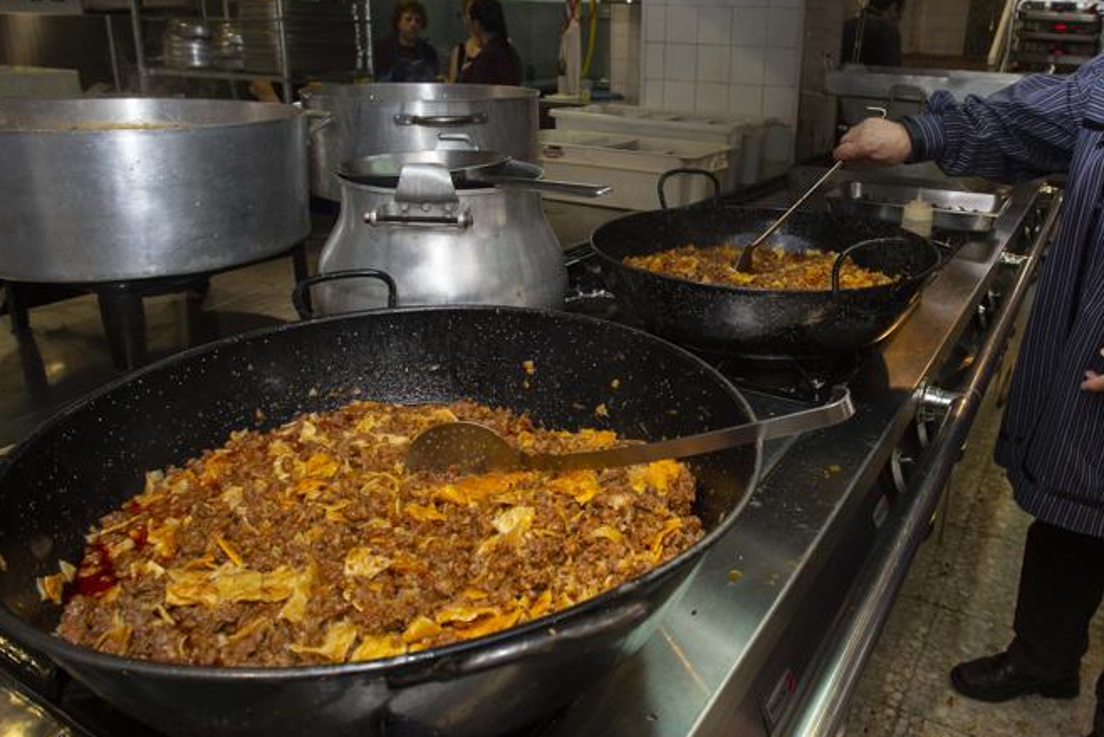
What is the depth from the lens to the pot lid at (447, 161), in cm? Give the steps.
Edge pixels: (339, 170), (542, 170)
Physical size across the view ≈ 26.9 cm
Size in the image = 542 − 339 = 203 px
Focal length ≈ 810 px
Distance = focal length × physical size / size in the image = 810 × 26.9 / 203 = 107.3 cm
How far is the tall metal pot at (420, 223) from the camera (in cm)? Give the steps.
Edge pixels: (310, 280), (566, 269)
Physical size across the view ≈ 33.2 cm
Size in the image = √((566 − 310)² + (280 − 269)²) = 256 px
Distance = focal length × physical size / size in the image = 810 × 33.2 / 256 = 105.0 cm
